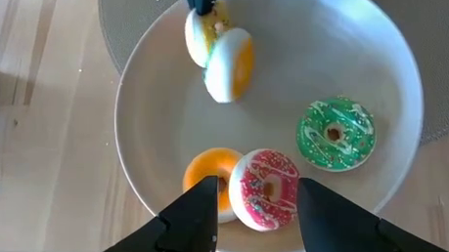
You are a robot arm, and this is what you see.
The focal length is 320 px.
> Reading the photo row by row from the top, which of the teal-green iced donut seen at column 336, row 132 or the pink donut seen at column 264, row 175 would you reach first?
The teal-green iced donut
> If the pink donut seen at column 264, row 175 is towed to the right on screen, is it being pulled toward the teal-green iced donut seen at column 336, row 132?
Yes
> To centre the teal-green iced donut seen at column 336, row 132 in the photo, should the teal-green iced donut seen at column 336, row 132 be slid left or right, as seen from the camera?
Left
